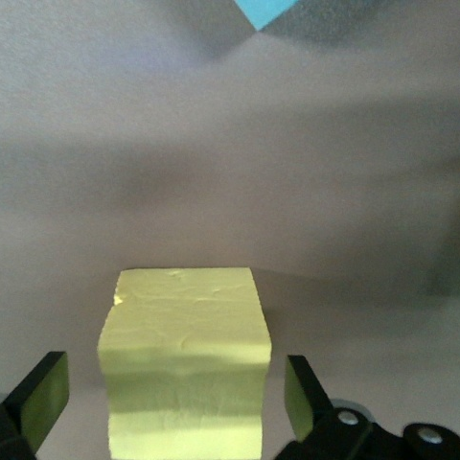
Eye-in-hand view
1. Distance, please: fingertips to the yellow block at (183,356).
Around 4.6 centimetres to the yellow block at (183,356).
